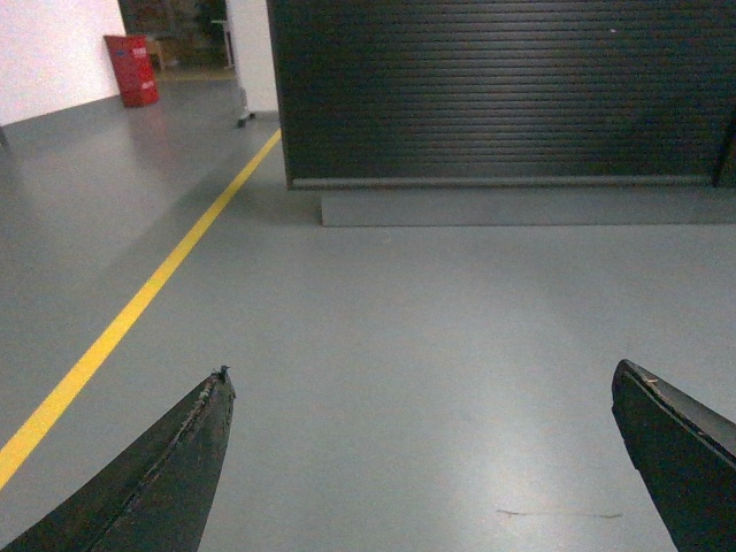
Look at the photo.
distance the surface at column 498, row 507 to the surface at column 587, row 52 ... 1.22m
depth reading for the surface at column 599, row 62 ... 1.29m
the surface at column 577, row 91-the surface at column 55, row 527 closer to camera ... the surface at column 55, row 527
3D distance between the surface at column 577, row 91 and the surface at column 580, row 50 ... 0.11m
further back: the surface at column 664, row 434 or the surface at column 580, row 50 ... the surface at column 580, row 50
the surface at column 498, row 507 depth (from camera) ... 0.71m
